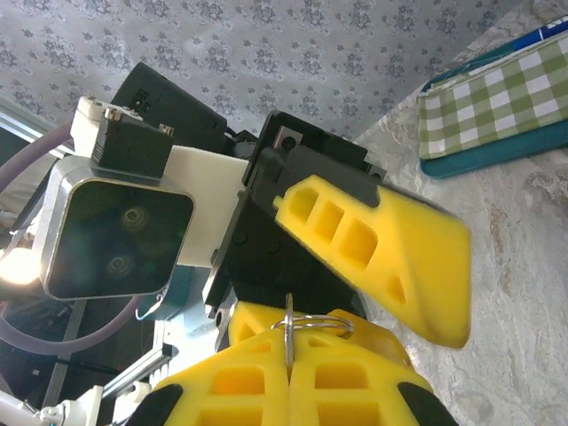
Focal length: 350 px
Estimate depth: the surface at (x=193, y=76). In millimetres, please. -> 636
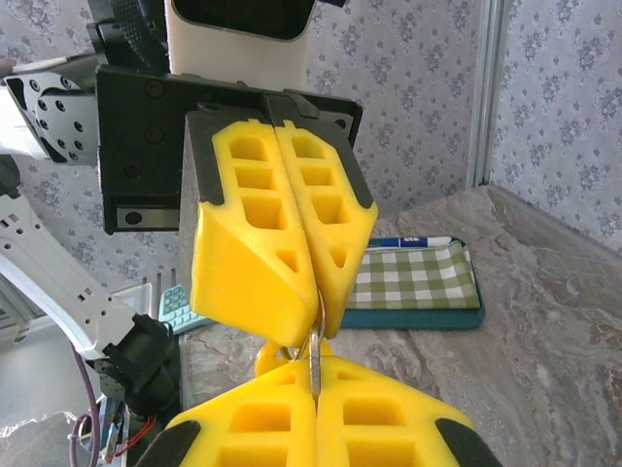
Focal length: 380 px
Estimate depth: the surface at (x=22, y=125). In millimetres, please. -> 239
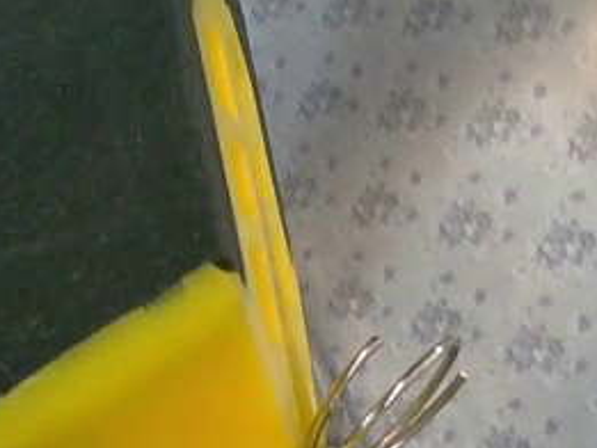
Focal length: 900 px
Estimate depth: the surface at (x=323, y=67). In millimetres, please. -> 831
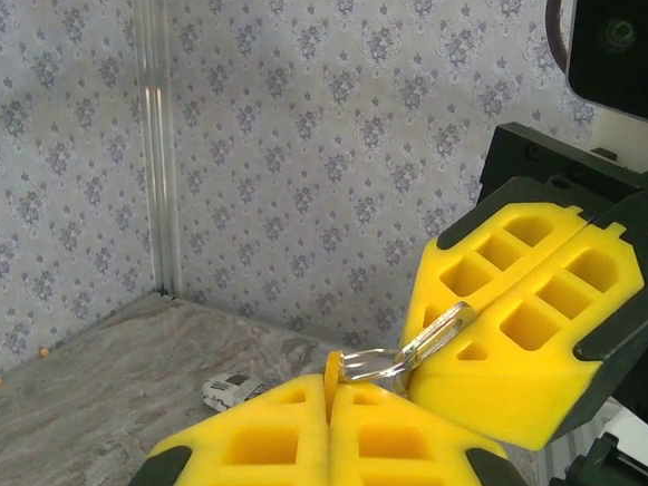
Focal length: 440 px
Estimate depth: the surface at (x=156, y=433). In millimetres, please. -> 553
